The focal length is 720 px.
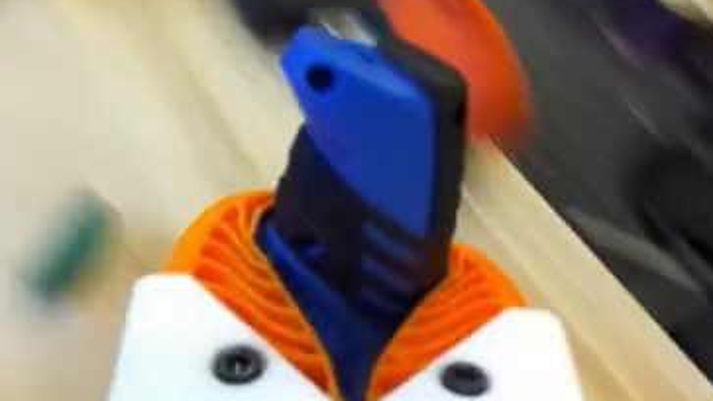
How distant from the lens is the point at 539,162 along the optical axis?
2107 millimetres

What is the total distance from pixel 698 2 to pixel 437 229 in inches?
116.89

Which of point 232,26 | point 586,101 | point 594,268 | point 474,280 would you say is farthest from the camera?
point 586,101

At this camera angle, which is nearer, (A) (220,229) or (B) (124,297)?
(A) (220,229)

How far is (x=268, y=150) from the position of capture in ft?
2.166

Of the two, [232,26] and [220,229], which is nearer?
[220,229]

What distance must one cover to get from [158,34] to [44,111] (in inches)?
6.36

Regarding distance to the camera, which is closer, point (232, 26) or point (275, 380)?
point (275, 380)

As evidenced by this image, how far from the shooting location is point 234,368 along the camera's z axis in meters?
0.116

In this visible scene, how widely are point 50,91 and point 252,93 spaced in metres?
0.187

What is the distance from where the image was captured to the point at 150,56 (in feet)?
2.293

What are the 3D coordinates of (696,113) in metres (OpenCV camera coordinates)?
(0.706, -0.183, 1.505)

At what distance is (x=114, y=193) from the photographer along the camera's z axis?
57.4 centimetres

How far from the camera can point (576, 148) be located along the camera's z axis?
2.207 m

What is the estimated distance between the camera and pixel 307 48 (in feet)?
0.490

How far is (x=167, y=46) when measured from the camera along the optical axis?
71.6cm

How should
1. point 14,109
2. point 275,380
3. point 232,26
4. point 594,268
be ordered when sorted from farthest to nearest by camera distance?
point 232,26, point 594,268, point 14,109, point 275,380

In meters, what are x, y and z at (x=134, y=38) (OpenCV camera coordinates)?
(-0.223, -0.163, 0.708)

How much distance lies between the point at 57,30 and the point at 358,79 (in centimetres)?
62.7

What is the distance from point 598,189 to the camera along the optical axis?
6.881 feet

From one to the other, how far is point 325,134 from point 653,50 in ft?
9.758

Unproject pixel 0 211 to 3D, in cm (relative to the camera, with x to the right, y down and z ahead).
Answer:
(-26.6, 0.8, 53.1)

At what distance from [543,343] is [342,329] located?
4.6 centimetres
